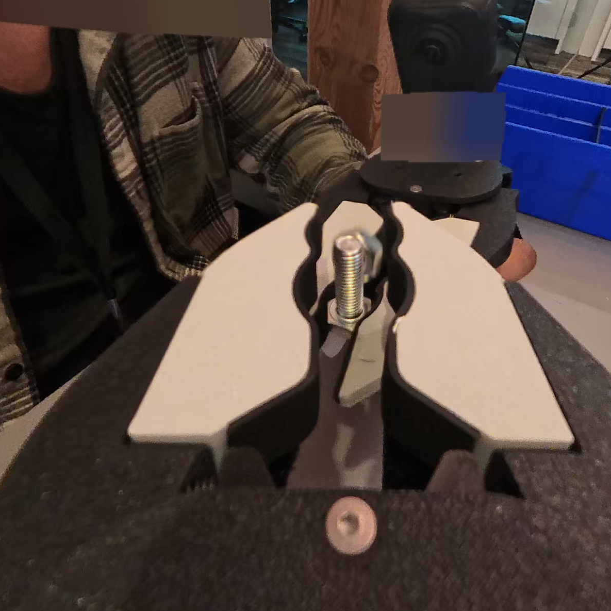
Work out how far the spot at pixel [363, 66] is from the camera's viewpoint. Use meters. Roughly 0.689 metres.
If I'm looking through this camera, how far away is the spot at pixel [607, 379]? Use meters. Roughly 0.069 metres.
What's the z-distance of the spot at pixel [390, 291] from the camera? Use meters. Roughly 0.105 metres.
